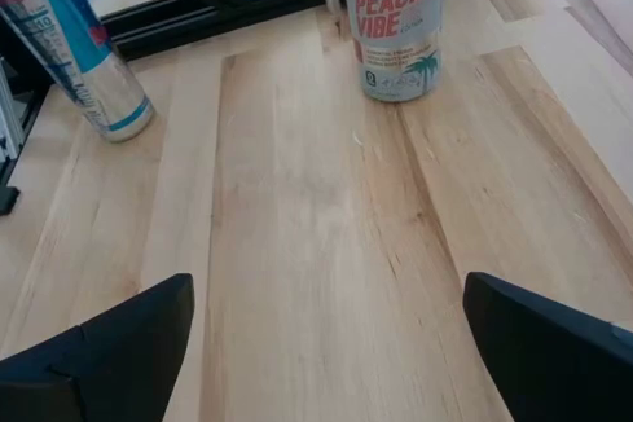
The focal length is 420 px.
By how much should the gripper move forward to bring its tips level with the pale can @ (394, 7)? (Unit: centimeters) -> 17 cm ahead.
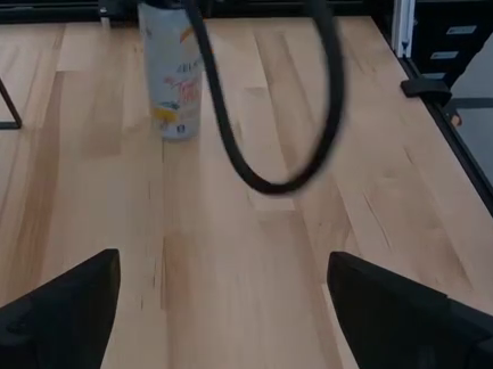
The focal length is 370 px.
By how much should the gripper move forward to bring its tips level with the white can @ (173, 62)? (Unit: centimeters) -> 25 cm ahead.
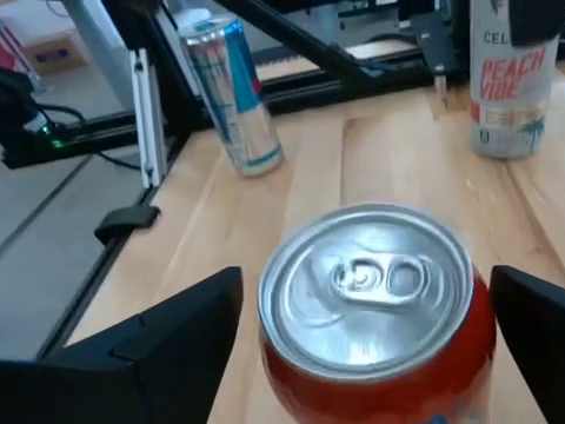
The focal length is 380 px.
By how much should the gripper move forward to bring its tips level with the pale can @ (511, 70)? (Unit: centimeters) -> 18 cm ahead.
